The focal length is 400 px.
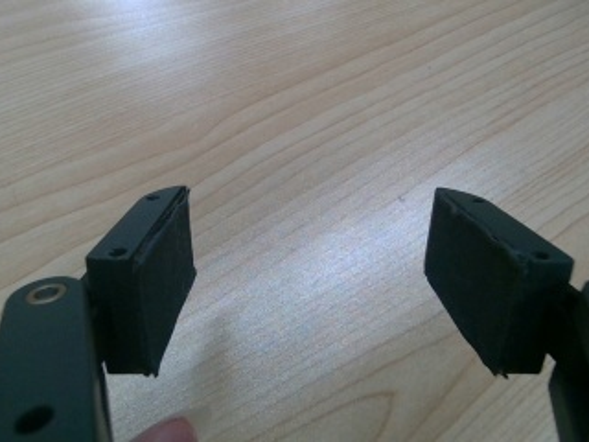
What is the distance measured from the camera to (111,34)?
20.7cm

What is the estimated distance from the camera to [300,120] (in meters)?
0.180

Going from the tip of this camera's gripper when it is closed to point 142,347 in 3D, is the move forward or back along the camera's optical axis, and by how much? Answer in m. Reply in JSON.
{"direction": "back", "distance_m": 0.038}

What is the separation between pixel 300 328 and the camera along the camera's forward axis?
0.433 feet

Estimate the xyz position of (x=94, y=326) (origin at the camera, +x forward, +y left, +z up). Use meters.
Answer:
(0.070, 0.036, -0.019)

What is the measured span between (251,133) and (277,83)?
3.4 cm

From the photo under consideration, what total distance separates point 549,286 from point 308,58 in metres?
0.164

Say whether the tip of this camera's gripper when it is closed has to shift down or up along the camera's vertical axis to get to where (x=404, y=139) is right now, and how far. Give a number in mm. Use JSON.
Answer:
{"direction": "up", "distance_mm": 44}

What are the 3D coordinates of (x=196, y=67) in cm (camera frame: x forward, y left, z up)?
(19.6, 4.9, 7.6)

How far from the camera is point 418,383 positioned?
0.408 ft

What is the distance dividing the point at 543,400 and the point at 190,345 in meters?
0.111

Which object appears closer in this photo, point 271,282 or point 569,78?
point 271,282

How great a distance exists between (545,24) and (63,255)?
0.879ft

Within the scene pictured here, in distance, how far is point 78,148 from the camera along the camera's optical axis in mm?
167

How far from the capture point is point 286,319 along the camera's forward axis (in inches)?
5.24

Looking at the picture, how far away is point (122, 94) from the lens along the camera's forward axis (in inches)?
7.24

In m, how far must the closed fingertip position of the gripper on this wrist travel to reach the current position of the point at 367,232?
0.043

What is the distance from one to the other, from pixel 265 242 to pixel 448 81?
0.409 feet

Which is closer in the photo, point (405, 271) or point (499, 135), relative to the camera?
point (405, 271)

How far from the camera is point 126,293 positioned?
7.2 cm

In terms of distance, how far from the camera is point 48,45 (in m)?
0.200

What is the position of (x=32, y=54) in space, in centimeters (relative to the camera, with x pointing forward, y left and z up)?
(19.7, 13.2, 8.4)

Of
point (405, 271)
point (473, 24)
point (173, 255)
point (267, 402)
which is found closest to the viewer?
point (173, 255)

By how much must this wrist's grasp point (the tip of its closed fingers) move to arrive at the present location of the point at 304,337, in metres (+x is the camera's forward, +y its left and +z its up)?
(0.017, 0.004, -0.031)

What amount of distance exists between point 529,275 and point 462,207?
0.081ft

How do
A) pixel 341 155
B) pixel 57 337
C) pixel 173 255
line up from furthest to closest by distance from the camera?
1. pixel 341 155
2. pixel 173 255
3. pixel 57 337

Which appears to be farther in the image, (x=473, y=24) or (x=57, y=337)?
(x=473, y=24)
